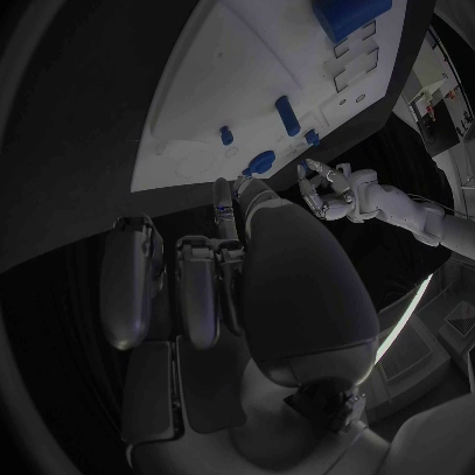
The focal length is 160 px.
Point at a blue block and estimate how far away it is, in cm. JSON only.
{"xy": [290, 121], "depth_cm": 15.6}
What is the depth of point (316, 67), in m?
0.14
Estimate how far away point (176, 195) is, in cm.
29.1
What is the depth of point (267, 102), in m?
0.15
